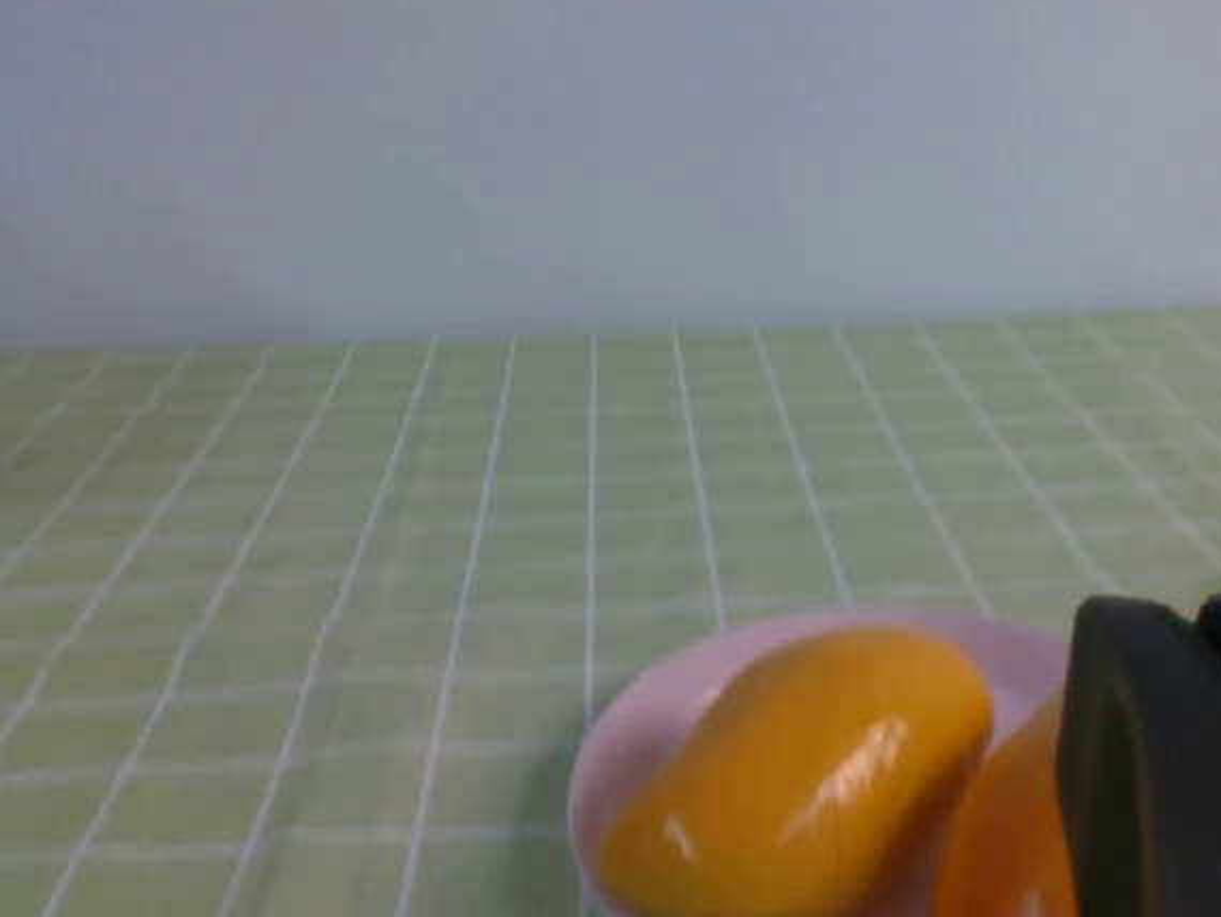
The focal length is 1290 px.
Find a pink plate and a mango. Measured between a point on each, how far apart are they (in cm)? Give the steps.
Pink plate: pixel (654, 712), depth ≈ 38.7 cm
Mango: pixel (810, 787), depth ≈ 30.1 cm
Difference in the image plane ≈ 3.8 cm
Depth difference = 38.7 − 30.1 = 8.6 cm
Total distance = √(difference in the image plane² + depth difference²) = √(3.8² + 8.6²) = 9.4 cm
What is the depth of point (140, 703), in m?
0.43
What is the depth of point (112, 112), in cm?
68.2
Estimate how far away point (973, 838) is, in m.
0.28
